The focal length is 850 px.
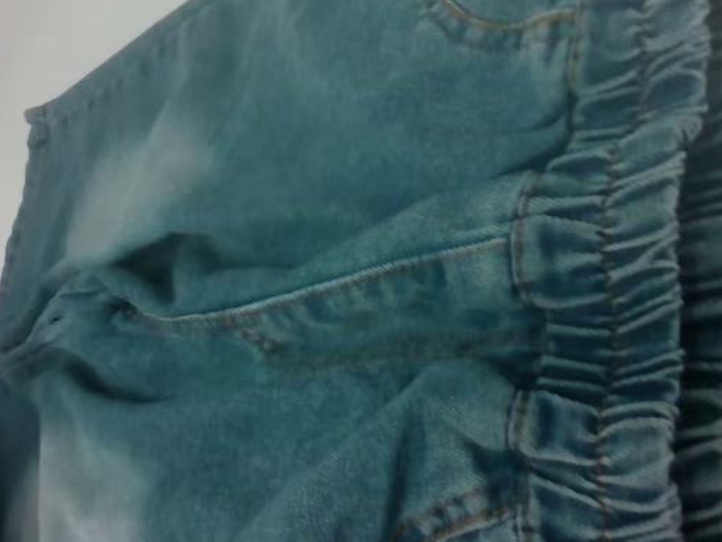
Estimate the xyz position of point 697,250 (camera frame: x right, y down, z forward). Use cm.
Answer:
(8.8, -0.5, 22.8)

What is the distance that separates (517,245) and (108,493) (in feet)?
0.76

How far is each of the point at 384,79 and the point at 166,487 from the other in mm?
185

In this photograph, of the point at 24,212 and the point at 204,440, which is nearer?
the point at 204,440

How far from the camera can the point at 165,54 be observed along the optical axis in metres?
0.48

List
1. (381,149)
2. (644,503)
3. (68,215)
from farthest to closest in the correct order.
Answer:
(68,215) > (381,149) > (644,503)

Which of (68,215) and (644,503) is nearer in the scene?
(644,503)

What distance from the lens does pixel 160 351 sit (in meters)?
0.38

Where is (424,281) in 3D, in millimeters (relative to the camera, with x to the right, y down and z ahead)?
(20, 3, 270)

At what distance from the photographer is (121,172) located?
1.658 feet

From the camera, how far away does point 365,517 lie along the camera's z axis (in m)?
0.26

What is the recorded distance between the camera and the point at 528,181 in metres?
0.25

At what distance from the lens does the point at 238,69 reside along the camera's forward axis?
1.299 ft

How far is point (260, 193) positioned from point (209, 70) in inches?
3.84

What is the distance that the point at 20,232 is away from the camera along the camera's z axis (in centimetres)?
59.9

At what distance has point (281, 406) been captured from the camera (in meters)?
0.31

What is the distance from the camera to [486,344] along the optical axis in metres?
0.26

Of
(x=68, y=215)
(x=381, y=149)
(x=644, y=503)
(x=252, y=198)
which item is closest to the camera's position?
(x=644, y=503)

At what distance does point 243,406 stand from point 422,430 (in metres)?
0.09

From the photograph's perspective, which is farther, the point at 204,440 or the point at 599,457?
the point at 204,440

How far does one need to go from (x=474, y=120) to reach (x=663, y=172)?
0.07m

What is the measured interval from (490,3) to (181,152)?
187 millimetres

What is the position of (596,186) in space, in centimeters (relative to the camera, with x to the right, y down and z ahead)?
(6.4, -2.3, 23.4)
